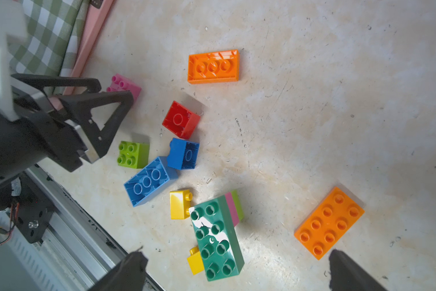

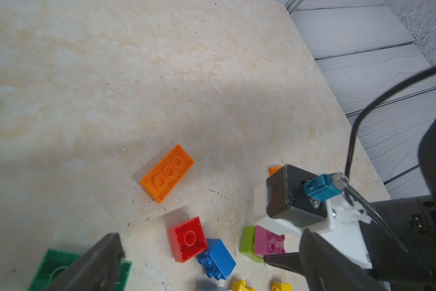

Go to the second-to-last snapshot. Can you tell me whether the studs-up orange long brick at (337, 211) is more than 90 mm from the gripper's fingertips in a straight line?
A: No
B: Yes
B
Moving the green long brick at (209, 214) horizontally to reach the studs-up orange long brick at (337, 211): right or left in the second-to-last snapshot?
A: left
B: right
B
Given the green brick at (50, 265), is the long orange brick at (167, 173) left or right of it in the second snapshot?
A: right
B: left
A
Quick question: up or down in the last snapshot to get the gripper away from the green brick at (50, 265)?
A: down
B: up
B
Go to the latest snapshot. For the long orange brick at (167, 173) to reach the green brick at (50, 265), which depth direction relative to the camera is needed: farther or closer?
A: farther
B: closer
B
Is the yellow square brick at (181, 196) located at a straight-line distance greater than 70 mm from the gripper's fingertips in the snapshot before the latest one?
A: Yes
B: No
A
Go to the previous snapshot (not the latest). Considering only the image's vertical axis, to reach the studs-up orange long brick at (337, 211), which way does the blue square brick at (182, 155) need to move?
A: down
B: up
A
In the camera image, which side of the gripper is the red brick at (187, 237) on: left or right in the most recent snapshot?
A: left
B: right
A
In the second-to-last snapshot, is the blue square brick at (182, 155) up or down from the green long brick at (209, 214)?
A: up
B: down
A
